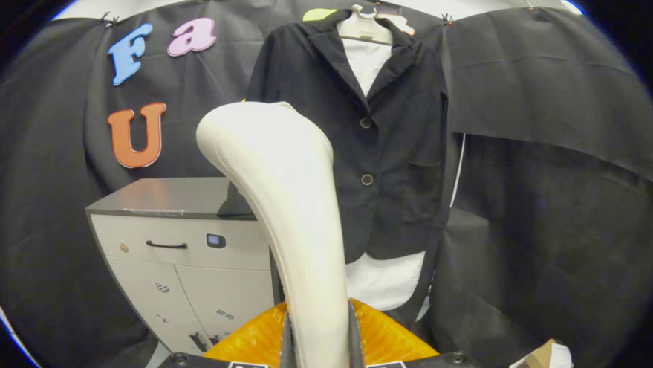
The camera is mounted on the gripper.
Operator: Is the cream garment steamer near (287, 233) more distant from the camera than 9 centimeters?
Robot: yep
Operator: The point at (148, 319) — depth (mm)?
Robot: It's 471 millimeters away.
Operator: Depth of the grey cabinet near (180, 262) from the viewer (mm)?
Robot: It's 446 millimeters away.
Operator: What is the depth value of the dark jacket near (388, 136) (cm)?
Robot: 47.6 centimeters from the camera.
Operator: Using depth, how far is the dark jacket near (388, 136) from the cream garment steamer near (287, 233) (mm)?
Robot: roughly 414 millimeters
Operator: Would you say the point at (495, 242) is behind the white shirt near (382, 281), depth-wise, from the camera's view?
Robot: yep
